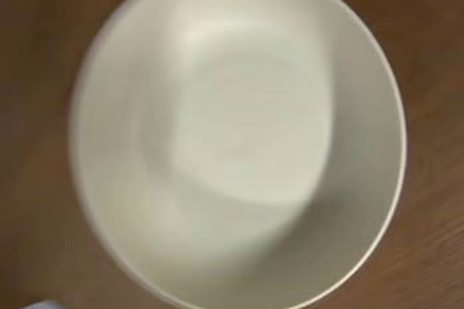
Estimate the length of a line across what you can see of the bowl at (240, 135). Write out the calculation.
True size: about 19.8 cm
Opposite edges: (70, 139), (405, 139)
Size in the image = 405 - 70 = 335 px
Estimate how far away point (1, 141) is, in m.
0.37
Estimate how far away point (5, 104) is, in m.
0.36
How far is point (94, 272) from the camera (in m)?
0.35
